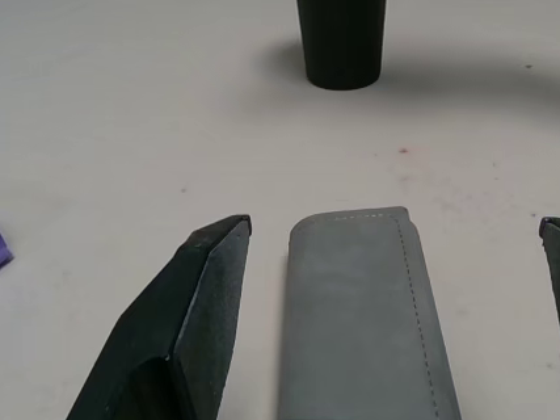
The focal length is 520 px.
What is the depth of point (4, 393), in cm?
19.4
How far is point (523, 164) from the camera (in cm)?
31.0
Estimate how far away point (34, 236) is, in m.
0.27
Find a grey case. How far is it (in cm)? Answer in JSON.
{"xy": [365, 361], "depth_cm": 17.2}
